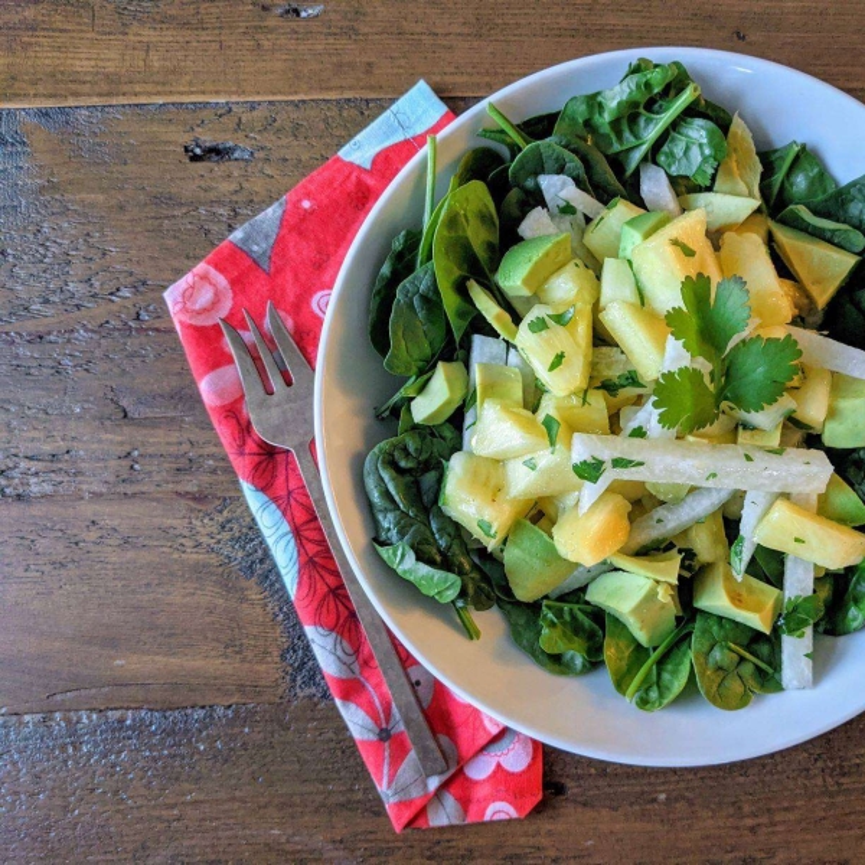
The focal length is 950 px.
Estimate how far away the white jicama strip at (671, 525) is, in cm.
29.2
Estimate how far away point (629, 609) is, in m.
0.295
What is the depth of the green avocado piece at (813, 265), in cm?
29.8
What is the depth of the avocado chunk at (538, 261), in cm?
28.7
